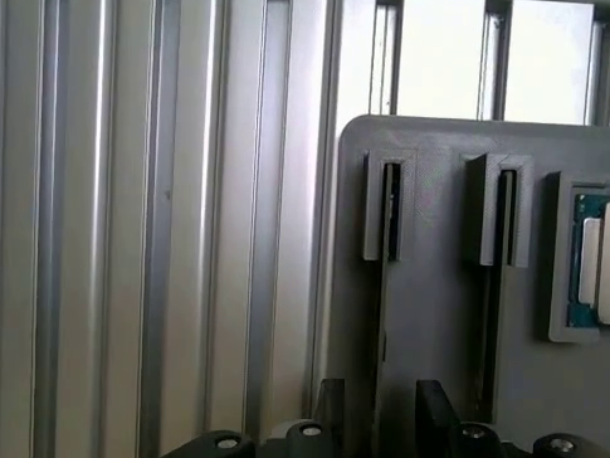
Prompt: What's farther from the viewpoint: the spot at (427, 395) or the flat grey plastic holder located at (443, 323)?
Response: The flat grey plastic holder located at (443, 323).

Prompt: Guess how far the spot at (164, 219) is from the lens.
Response: About 18.9 cm.

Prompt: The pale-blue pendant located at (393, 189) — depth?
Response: There isn't a pale-blue pendant in this view.

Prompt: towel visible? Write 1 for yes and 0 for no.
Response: 0

